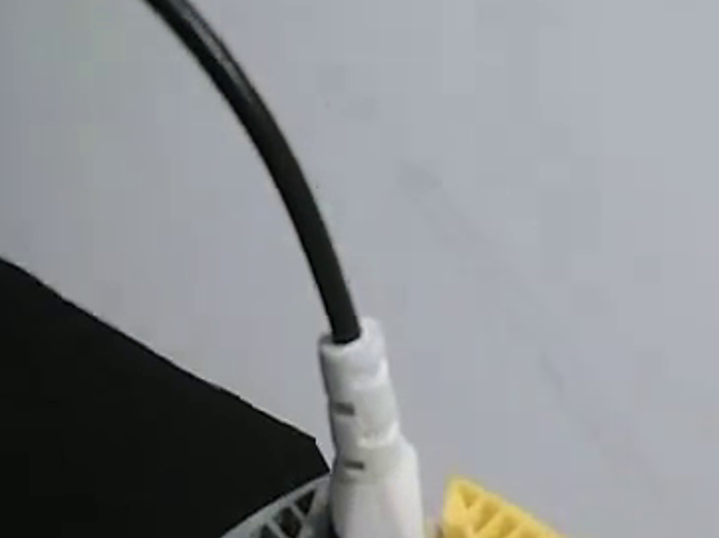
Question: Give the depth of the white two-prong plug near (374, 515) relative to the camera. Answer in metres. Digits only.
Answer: 0.111

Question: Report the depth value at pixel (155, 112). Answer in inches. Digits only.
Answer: 27.3

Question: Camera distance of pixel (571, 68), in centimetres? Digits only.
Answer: 64.9

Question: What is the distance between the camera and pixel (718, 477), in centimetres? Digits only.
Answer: 61.4

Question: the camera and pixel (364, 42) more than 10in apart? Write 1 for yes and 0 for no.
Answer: 1

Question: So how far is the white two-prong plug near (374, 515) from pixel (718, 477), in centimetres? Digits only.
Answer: 57.4

